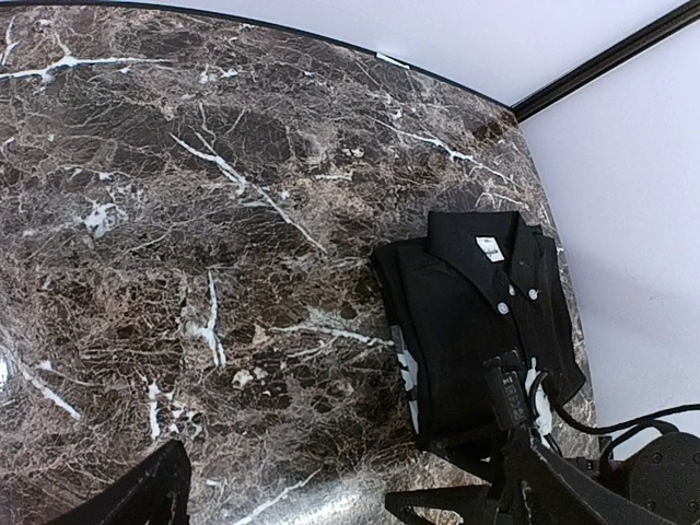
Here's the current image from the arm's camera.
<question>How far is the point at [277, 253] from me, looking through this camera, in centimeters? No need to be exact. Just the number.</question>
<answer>31</answer>
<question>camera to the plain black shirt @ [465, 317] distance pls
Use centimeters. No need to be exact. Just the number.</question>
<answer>31</answer>
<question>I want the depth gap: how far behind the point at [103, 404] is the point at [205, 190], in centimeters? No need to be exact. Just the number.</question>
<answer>8</answer>
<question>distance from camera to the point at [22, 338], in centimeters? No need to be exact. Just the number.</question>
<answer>18</answer>
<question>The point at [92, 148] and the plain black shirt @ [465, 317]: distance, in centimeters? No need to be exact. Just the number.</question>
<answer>34</answer>
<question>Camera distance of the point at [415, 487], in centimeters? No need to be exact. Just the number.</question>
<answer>31</answer>
